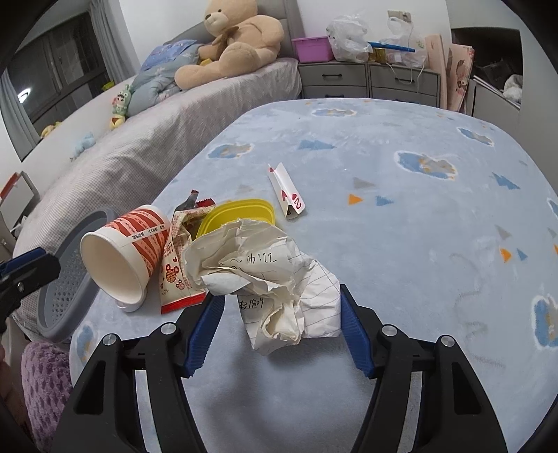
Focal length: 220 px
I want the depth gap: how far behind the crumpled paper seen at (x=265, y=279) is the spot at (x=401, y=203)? roughly 8.1 cm
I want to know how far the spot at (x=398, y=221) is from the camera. roughly 17.0 cm
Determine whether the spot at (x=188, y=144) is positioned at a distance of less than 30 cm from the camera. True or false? false
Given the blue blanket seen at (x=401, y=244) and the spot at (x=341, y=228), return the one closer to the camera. the blue blanket seen at (x=401, y=244)
